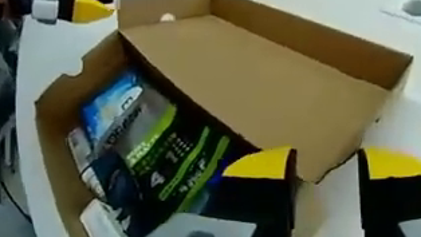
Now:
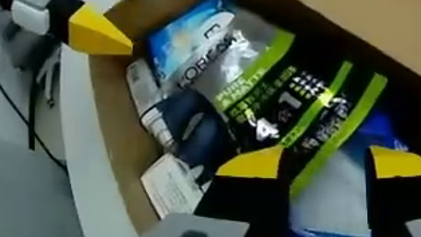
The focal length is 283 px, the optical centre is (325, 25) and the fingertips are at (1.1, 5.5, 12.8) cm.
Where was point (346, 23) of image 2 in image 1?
[201, 99]
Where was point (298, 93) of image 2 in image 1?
[176, 151]
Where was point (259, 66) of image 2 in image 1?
[155, 131]
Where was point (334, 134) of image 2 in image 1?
[197, 182]
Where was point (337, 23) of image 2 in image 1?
[195, 100]
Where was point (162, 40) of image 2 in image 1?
[93, 111]
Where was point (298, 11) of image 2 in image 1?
[174, 90]
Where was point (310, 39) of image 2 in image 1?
[185, 110]
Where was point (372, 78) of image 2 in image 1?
[220, 139]
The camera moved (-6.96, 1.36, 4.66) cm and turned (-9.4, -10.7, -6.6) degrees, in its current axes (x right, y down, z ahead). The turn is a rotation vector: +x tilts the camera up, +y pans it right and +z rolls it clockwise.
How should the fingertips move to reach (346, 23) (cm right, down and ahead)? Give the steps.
Match in image 1: (201, 99)
Lens distortion: too large to triangulate
Depth by eye ≈ 16.3 cm
Right of the camera = (x - centre x) × depth / focal length = (346 - 325) × 16.3 / 283 = 1.2 cm
Down from the camera = (y - centre y) × depth / focal length = (23 - 25) × 16.3 / 283 = -0.1 cm
From the fingertips = (right, down, depth) - fingertips = (1.2, -0.1, 16.3) - (1.1, 5.5, 12.8) = (0.1, -5.6, 3.5) cm
Between the fingers? no
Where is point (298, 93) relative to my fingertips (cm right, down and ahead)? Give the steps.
Match in image 1: (176, 151)
Lens distortion: too large to triangulate
Depth by eye ≈ 16.4 cm
Right of the camera = (x - centre x) × depth / focal length = (298 - 325) × 16.4 / 283 = -1.6 cm
Down from the camera = (y - centre y) × depth / focal length = (93 - 25) × 16.4 / 283 = 3.9 cm
From the fingertips = (right, down, depth) - fingertips = (-1.6, 3.9, 16.4) - (1.1, 5.5, 12.8) = (-2.7, -1.6, 3.6) cm
Between the fingers? no
